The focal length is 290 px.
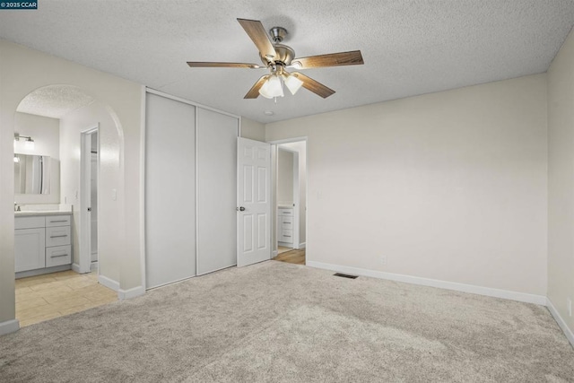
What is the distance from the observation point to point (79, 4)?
1.95m

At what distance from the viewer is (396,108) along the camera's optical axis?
388 cm

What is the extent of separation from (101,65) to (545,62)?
432cm

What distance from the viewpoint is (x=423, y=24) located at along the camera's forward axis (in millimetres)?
2164

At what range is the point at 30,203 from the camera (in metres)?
4.48

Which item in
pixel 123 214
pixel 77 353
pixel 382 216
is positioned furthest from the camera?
pixel 382 216

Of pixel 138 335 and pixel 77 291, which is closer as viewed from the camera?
pixel 138 335

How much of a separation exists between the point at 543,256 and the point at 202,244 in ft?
13.2

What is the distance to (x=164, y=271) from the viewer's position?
11.8 feet

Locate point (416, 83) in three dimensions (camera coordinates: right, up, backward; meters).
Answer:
(1.49, 1.24, -3.32)

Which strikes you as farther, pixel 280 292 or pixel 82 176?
pixel 82 176

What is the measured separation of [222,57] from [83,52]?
1.23 metres

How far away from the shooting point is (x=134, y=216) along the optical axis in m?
3.26

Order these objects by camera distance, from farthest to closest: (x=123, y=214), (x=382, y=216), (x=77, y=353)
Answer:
1. (x=382, y=216)
2. (x=123, y=214)
3. (x=77, y=353)

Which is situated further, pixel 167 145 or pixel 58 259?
pixel 58 259

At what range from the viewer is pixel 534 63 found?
278 centimetres

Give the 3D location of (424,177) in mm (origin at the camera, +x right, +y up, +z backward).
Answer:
(1752, 183, -3662)

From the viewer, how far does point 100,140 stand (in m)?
3.67

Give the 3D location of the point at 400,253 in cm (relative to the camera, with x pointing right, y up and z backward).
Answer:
(150, -82, -381)

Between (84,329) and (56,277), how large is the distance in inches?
89.3

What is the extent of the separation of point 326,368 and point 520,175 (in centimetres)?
287

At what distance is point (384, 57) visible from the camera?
106 inches

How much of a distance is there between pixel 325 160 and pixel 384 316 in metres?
2.46
